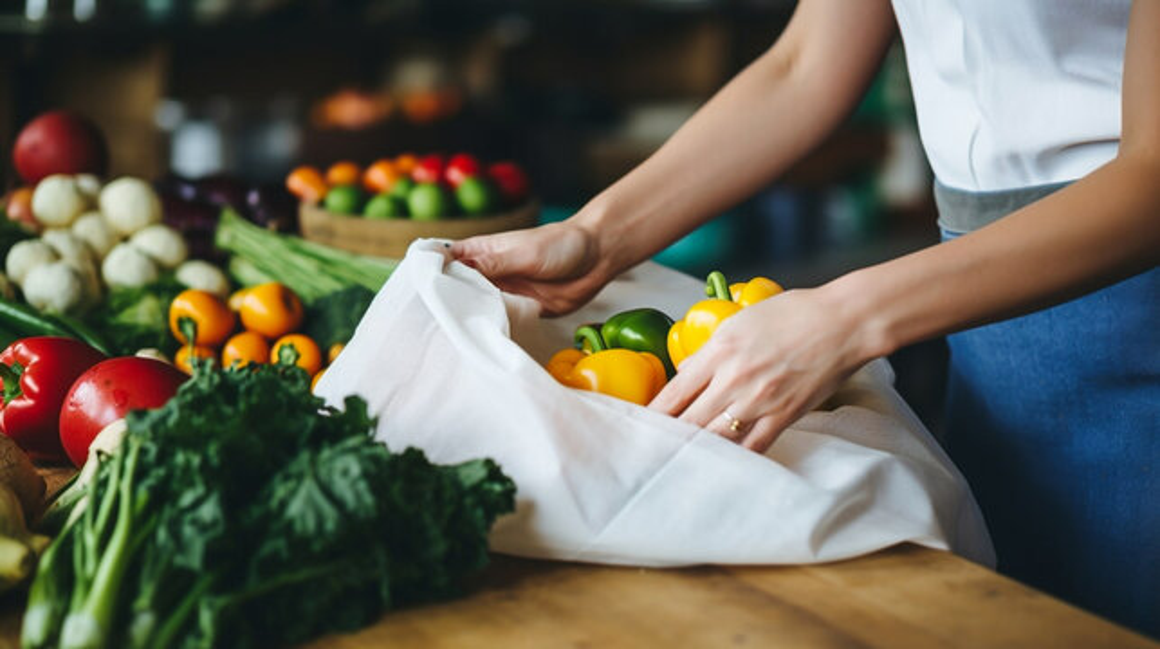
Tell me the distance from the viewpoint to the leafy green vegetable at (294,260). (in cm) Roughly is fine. 173 cm
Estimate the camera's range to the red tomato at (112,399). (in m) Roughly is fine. 1.26 m
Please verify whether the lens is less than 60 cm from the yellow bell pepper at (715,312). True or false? false
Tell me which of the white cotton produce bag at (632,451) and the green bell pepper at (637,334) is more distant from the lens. the green bell pepper
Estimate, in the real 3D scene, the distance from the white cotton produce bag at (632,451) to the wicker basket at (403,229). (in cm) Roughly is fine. 80 cm
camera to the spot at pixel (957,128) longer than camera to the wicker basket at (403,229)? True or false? false
